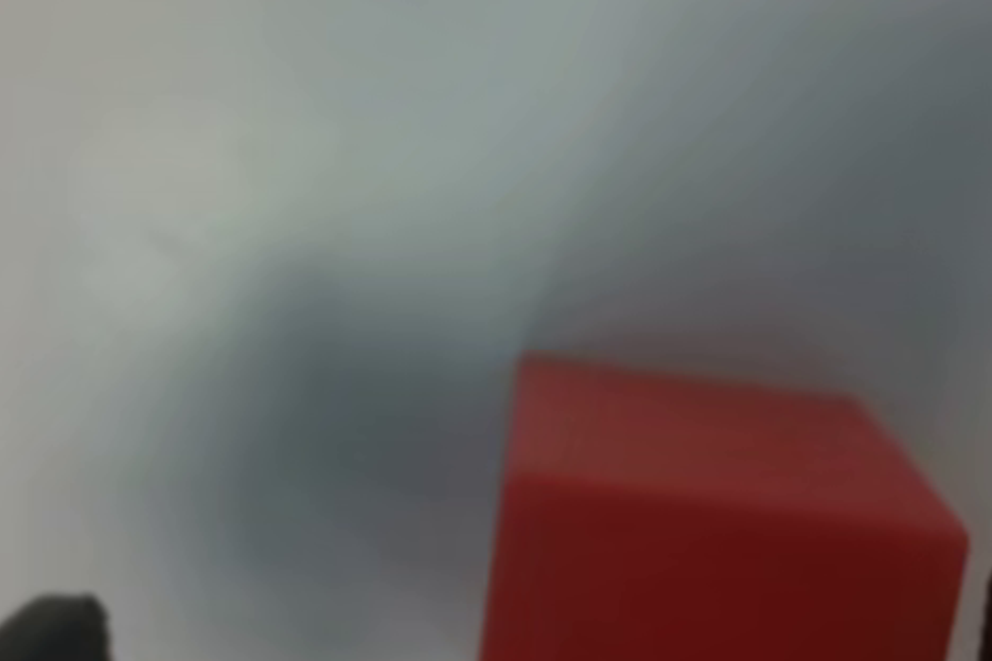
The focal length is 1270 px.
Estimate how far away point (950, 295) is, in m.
0.14
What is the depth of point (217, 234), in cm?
14.6
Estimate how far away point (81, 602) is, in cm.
11.4
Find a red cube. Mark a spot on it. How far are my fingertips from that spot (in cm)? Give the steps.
Where the fingertips would meet: at (532, 651), depth ~ 12.0 cm
Red cube: at (730, 568), depth ~ 10.8 cm
Ahead = object depth - fingertip depth = 10.8 - 12.0 = -1.2 cm
Right of the fingertips ~ 1.6 cm
Down from the fingertips ~ -1.0 cm
Total distance = sqrt(ahead**2 + right**2 + down**2) = sqrt((-1.2)**2 + 1.6**2 + (-1.0)**2) = 2.2 cm
